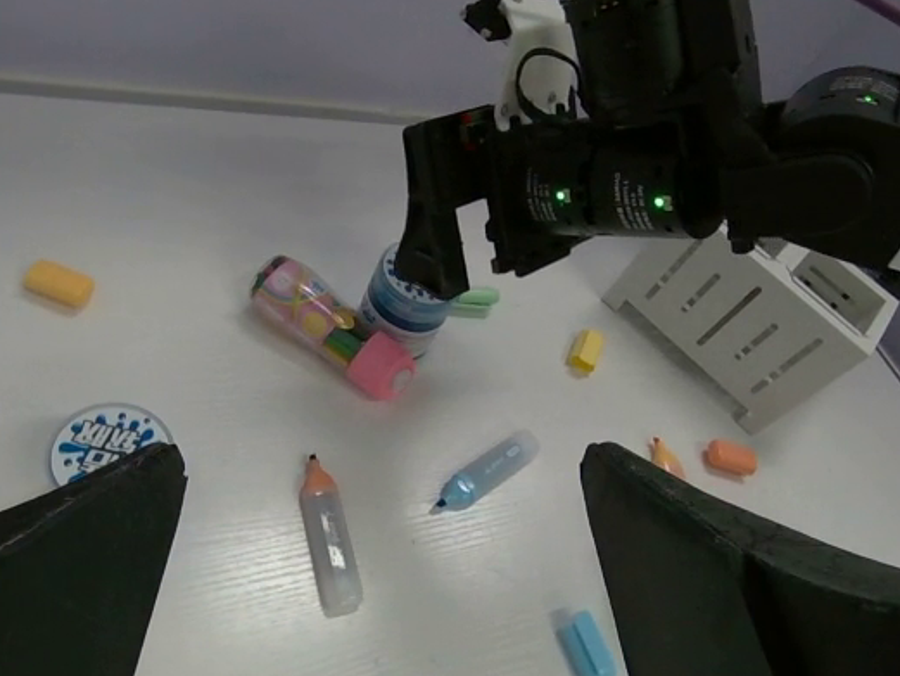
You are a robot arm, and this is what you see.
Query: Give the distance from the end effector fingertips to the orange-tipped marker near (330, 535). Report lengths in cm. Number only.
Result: 28.6
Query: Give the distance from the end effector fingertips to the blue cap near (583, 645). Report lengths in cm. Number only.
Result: 34.3
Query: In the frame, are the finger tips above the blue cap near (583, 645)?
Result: yes
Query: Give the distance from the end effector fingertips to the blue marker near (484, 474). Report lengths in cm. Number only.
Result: 34.3
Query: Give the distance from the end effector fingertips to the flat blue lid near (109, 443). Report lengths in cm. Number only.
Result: 25.0
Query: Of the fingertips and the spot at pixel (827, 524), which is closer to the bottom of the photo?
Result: the spot at pixel (827, 524)
